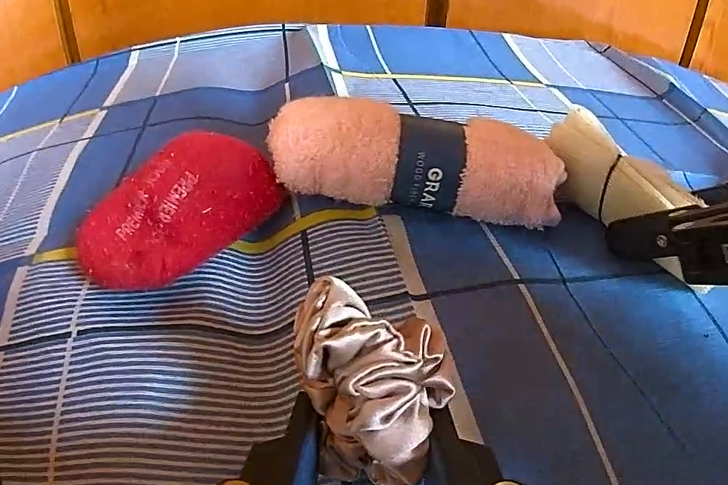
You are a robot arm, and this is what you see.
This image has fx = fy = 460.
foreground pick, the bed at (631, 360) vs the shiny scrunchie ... The shiny scrunchie
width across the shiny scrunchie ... 1.3 in
